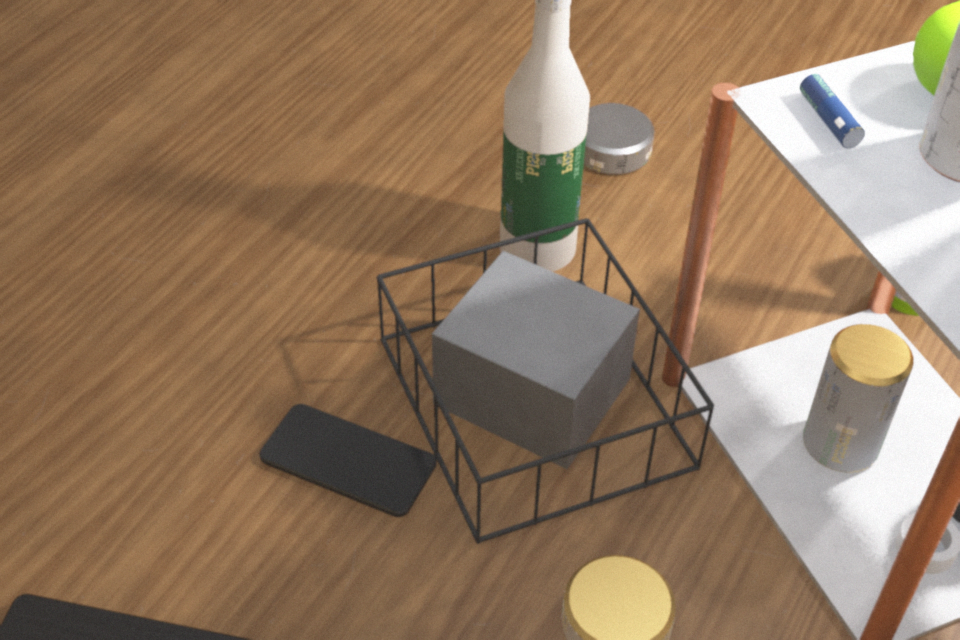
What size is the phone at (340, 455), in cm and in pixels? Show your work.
Physical span ~ 14.1 cm
Opposite edges: (275, 430), (422, 488)
Apparent span = sqrt((422 - 275)**2 + (488 - 430)**2) = 158 px
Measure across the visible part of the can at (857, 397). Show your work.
Physical span ~ 6.4 cm
Opposite edges: (818, 383), (895, 412)
Apparent span = sqrt((895 - 818)**2 + (412 - 383)**2) = 82 px
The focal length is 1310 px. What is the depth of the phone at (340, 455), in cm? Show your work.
Distance from the camera = focal length * physical span / apparent span = 1310 * 14.1 / 158 = 116.9 cm
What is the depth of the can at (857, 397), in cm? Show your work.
Distance from the camera = focal length * physical span / apparent span = 1310 * 6.4 / 82 = 102.2 cm
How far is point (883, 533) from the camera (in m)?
1.07
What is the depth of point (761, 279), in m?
1.28
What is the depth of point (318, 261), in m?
1.29
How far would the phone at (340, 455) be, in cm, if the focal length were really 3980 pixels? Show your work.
Distance from the camera = focal length * physical span / apparent span = 3980 * 14.1 / 158 = 355.2 cm
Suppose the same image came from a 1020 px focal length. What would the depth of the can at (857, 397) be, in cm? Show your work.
Distance from the camera = focal length * physical span / apparent span = 1020 * 6.4 / 82 = 79.6 cm
